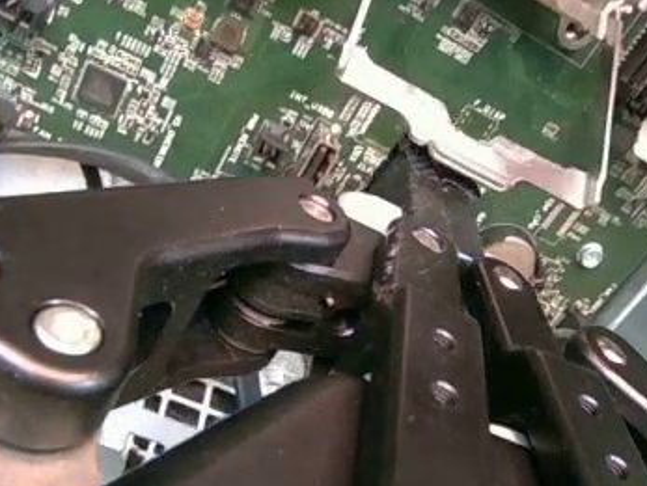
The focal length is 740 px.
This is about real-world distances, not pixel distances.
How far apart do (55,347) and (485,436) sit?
4.4cm

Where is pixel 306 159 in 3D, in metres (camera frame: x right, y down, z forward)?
(-0.004, -0.022, 0.193)

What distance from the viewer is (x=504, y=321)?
4.41 inches

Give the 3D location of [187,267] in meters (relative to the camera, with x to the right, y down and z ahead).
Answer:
(-0.016, 0.003, 0.091)

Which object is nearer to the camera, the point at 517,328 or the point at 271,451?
the point at 271,451

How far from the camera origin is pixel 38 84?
198 mm

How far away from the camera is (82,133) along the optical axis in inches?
8.05

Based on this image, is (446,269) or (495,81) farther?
(495,81)

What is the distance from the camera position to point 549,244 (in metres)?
0.22

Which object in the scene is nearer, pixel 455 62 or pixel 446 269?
pixel 446 269

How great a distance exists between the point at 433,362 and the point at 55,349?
0.04 metres

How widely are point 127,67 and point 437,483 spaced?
15.6cm

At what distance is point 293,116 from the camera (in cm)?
20.0

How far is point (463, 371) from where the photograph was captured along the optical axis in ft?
0.29

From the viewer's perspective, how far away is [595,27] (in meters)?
0.18

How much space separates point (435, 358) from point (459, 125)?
0.12 metres

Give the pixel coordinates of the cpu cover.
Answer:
(541, 172)

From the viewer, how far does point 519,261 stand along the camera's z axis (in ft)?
0.71
